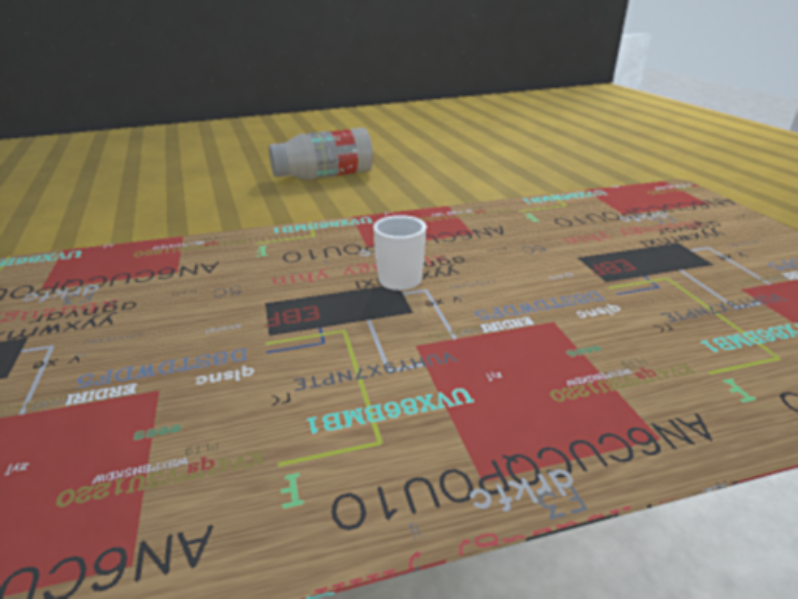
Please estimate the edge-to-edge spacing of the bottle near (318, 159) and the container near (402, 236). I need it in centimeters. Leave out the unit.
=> 18
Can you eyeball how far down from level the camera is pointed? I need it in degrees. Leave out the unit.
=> 32
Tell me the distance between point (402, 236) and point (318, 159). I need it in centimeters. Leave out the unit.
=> 21
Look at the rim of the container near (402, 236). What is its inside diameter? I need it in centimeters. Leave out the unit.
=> 3
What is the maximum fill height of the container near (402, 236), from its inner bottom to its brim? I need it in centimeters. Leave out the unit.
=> 3
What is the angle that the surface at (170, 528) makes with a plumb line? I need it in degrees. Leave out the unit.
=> 90
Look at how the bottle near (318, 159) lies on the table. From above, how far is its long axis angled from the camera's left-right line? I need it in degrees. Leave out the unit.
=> 22
